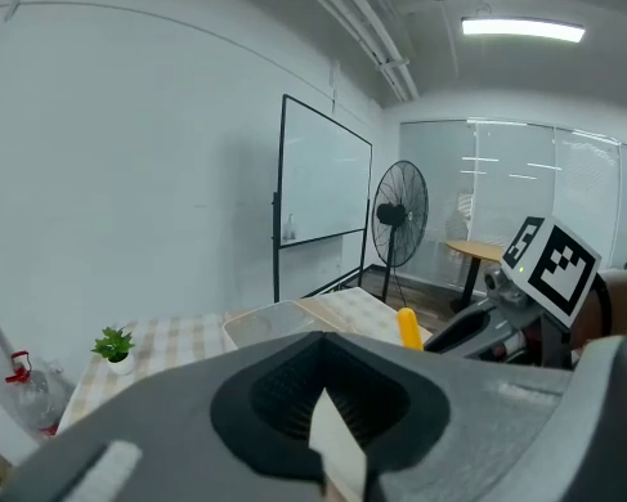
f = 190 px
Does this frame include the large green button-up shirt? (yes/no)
No
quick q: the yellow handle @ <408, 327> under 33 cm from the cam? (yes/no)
Yes
